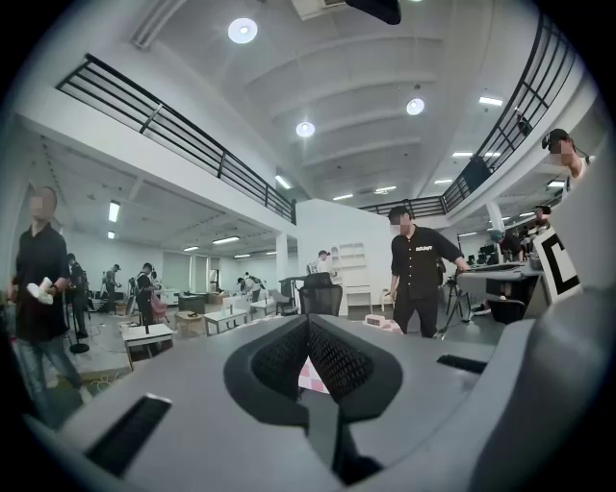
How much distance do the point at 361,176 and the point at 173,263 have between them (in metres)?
10.78

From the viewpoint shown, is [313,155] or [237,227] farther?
[313,155]

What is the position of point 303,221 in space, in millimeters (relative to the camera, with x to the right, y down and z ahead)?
(-104, -756, 5100)

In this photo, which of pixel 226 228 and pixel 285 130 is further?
pixel 285 130

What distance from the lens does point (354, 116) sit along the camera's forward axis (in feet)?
13.99

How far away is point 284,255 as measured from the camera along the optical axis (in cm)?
418.4

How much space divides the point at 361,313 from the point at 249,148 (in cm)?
566.6

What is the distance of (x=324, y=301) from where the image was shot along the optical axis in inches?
60.91

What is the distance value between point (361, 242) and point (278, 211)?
9.101 feet

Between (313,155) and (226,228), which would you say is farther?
(313,155)

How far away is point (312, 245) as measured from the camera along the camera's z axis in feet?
15.61

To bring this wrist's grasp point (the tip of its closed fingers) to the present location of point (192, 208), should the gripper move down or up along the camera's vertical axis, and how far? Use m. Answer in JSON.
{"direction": "up", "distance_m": 0.823}

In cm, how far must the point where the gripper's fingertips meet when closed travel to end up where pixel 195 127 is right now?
352.5

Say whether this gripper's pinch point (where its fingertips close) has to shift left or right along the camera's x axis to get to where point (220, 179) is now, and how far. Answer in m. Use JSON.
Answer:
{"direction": "left", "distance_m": 1.744}

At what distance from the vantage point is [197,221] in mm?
3387

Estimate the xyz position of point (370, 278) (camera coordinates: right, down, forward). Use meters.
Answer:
(1.812, 1.015, 3.907)

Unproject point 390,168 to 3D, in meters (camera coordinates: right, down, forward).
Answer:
(4.539, -4.039, 6.779)

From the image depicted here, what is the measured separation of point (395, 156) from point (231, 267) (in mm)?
10305

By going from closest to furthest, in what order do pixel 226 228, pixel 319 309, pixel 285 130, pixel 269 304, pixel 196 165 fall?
pixel 319 309, pixel 196 165, pixel 269 304, pixel 226 228, pixel 285 130

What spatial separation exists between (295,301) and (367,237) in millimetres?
2740

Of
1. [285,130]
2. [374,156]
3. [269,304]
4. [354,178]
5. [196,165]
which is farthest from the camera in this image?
[354,178]

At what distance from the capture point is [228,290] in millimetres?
7096

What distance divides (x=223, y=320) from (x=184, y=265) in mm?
6060

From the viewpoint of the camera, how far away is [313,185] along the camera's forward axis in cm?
806.2

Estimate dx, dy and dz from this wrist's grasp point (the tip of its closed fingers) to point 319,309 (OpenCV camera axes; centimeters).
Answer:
(13.1, 69.7, 142.3)

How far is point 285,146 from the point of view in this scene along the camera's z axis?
5164 millimetres

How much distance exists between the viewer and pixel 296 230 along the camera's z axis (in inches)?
201.80
